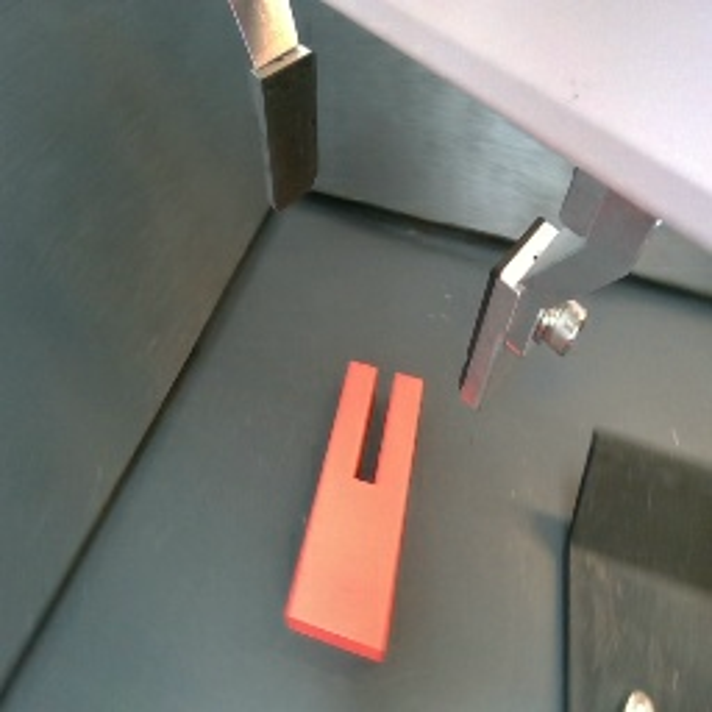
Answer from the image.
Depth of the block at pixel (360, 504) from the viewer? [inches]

7.6 inches

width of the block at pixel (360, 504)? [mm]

40 millimetres

